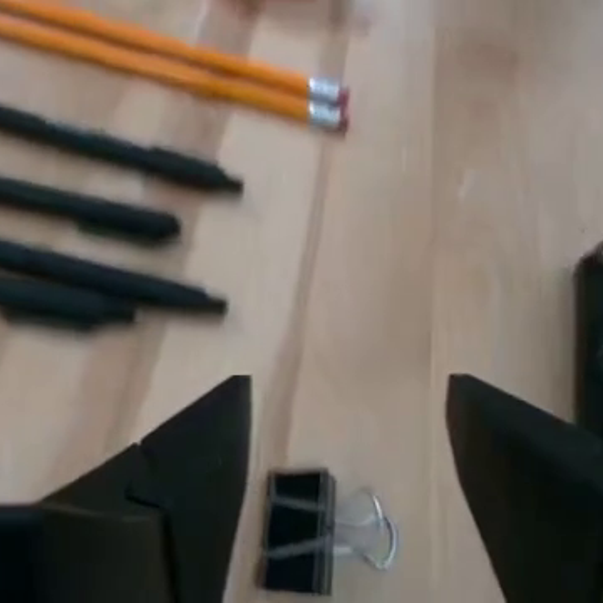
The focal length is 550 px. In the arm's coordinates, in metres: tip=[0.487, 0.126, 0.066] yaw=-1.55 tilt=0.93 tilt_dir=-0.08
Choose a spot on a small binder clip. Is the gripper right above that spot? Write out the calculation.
Small binder clip: at (305, 543)
Going straight down, the gripper lands at: (307, 469)
Gap right in the image: about 0.000 m
Gap up in the image: about -0.020 m
Image right, in the arm's axes = (cos(yaw), sin(yaw)) = (cos(-1.55), sin(-1.55)) = (0.021, -1.000)
Image up, in the arm's axes = (-sin(yaw), cos(yaw)) = (1.000, 0.021)
Move = gap right * image right + gap up * image up = 0.000 * (0.021, -1.000) + (-0.020) * (1.000, 0.021) = (-0.020, 0.000) m
Target = tip + move = (0.487, 0.126) + (-0.020, 0.000) = (0.467, 0.126) m
Length of the move = sqrt((-0.020)^2 + 0.000^2) = 0.02000 m
Lined up (within 0.02 m)? 0.02000 >= 0.02, so no
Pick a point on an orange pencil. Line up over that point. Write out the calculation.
Orange pencil: at (320, 89)
Going straight down, the gripper lands at: (307, 469)
Gap right in the image: about 0.008 m
Gap up in the image: about 0.171 m
Image right, in the arm's axes = (cos(yaw), sin(yaw)) = (cos(-1.55), sin(-1.55)) = (0.021, -1.000)
Image up, in the arm's axes = (-sin(yaw), cos(yaw)) = (1.000, 0.021)
Move = gap right * image right + gap up * image up = 0.008 * (0.021, -1.000) + 0.171 * (1.000, 0.021) = (0.171, -0.004) m
Target = tip + move = (0.487, 0.126) + (0.171, -0.004) = (0.658, 0.122) m
Length of the move = sqrt(0.171^2 + (-0.004)^2) = 0.171 m
Already lined up (within 0.02 m)? 0.171 >= 0.02, so no
